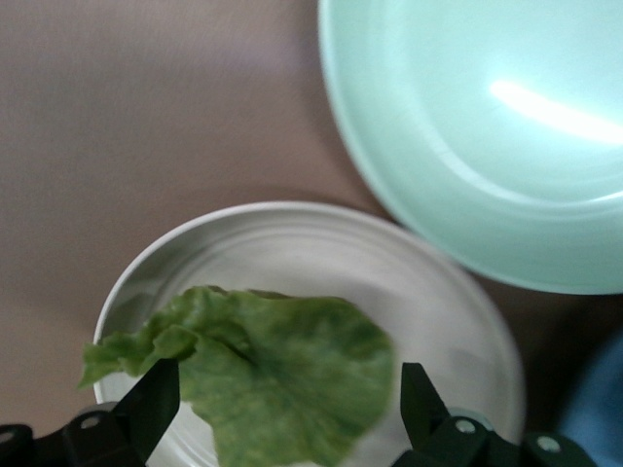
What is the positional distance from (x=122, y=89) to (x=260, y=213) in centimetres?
8.0

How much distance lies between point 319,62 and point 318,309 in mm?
106

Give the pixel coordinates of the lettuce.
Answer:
(292, 375)

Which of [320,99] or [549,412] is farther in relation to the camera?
[549,412]

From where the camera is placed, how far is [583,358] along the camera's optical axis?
176 mm

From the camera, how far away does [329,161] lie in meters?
0.16

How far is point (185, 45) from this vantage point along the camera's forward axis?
0.15 m

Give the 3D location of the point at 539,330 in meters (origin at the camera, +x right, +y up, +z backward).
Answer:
(0.105, -0.043, -0.175)

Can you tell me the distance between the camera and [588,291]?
142 millimetres

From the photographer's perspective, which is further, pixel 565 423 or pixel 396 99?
pixel 565 423

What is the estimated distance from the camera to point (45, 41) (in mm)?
159

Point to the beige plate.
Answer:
(292, 229)

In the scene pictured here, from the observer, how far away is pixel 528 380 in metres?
0.18

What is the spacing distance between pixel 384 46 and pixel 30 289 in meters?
0.21

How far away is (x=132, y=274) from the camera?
0.568 feet

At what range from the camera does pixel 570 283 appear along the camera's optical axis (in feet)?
0.47

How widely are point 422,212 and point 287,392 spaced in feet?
0.35

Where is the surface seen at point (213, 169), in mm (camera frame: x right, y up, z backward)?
(-45, 30, -168)

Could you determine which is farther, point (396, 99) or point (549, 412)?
point (549, 412)
